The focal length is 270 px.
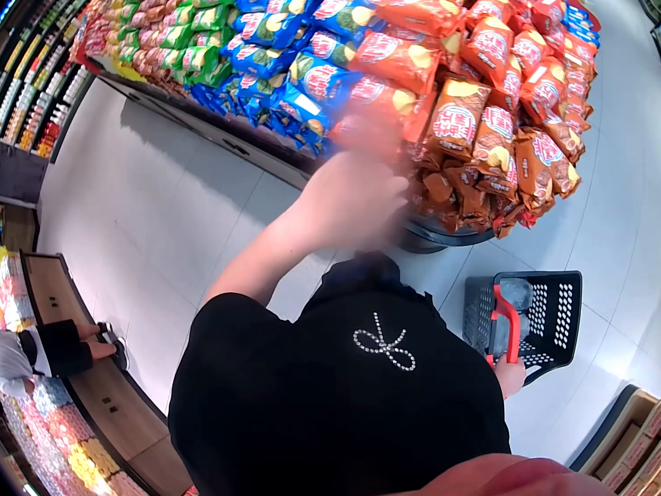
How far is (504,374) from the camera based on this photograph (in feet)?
1.423

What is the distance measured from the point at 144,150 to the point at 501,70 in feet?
8.328

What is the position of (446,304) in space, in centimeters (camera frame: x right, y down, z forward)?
(56.2, 28.3, 123.3)

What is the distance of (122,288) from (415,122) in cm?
256.0

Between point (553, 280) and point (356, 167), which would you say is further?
point (553, 280)

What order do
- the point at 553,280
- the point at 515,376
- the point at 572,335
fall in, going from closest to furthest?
the point at 515,376 → the point at 572,335 → the point at 553,280

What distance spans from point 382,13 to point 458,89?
0.130 meters

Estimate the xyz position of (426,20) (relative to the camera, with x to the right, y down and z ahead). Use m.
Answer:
(0.095, -0.244, 0.203)

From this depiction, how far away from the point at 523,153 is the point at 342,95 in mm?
241

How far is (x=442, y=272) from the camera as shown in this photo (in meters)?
1.297

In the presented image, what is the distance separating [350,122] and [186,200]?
1684 millimetres

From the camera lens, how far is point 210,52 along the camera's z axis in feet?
1.249

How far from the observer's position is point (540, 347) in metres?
0.867

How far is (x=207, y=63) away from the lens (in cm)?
39.7

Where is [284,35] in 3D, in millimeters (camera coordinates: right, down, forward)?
(-71, -281, 280)

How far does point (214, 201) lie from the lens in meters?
1.618

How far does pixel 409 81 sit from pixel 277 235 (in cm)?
21.9

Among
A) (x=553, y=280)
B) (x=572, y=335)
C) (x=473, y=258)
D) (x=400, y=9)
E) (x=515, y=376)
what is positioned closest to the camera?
(x=400, y=9)

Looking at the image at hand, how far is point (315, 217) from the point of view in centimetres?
24.6

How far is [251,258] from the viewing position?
0.931ft

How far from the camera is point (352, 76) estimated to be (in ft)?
0.929

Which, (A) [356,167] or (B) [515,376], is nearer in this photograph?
(A) [356,167]

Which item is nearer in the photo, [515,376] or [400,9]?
[400,9]
